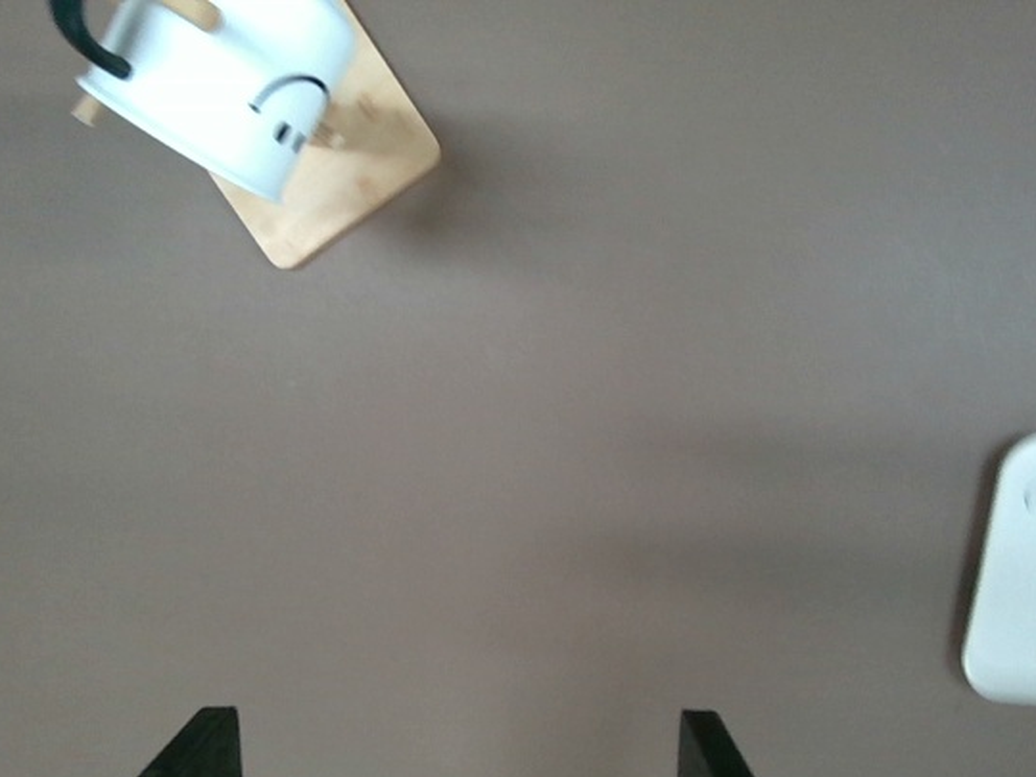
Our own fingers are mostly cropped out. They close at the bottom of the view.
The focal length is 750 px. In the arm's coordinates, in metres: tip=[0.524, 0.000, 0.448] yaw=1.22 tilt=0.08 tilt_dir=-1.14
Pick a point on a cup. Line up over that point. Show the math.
Cup: at (223, 87)
Where the gripper would land: (527, 462)
Offset right in the image ≈ -0.113 m
Offset up in the image ≈ 0.198 m
Image right, in the arm's axes = (cos(yaw), sin(yaw)) = (cos(1.22), sin(1.22)) = (0.344, 0.939)
Image up, in the arm's axes = (-sin(yaw), cos(yaw)) = (-0.939, 0.344)
Move = offset right × image right + offset up × image up = -0.113 × (0.344, 0.939) + 0.198 × (-0.939, 0.344) = (-0.225, -0.038) m
Goal = tip + move = (0.524, 0.000) + (-0.225, -0.038) = (0.299, -0.038) m
Distance to move = √((-0.225)² + (-0.038)²) = 0.228 m
Lined up already (within 0.02 m)? 0.228 ≥ 0.02, so no
